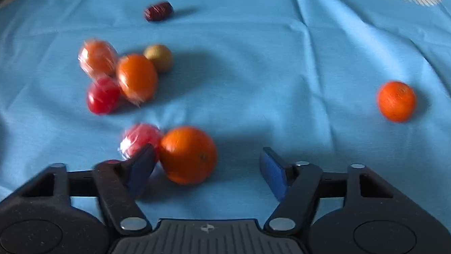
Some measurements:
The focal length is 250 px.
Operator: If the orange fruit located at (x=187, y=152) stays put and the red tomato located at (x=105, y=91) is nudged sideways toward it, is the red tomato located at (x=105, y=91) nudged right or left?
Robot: right
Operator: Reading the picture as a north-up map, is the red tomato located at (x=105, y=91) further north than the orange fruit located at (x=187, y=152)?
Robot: yes
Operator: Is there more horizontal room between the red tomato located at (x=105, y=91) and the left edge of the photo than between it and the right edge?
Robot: no
